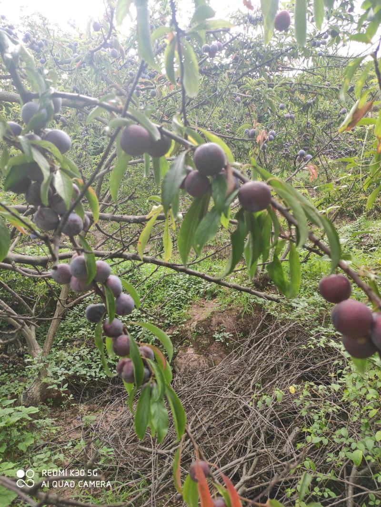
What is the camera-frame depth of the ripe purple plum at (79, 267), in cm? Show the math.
Opposite edges: (76, 255), (81, 280)
Real size parallel to the image plane ≈ 5.3 cm
Size in the image = √((81 - 76)² + (280 - 255)²) = 25 px
Focal length ≈ 310 px
Depth = focal length × real size / size in the image = 310 × 5.3 / 25 = 65.7 cm
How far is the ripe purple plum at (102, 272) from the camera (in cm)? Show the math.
Opposite edges: (102, 260), (102, 283)
Real size parallel to the image plane ≈ 5.2 cm
Size in the image = 283 - 260 = 23 px
Depth = focal length × real size / size in the image = 310 × 5.2 / 23 = 70.1 cm
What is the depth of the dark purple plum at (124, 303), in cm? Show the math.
Opposite edges: (122, 293), (122, 316)
Real size parallel to the image plane ≈ 5.8 cm
Size in the image = 316 - 293 = 23 px
Depth = focal length × real size / size in the image = 310 × 5.8 / 23 = 78.2 cm
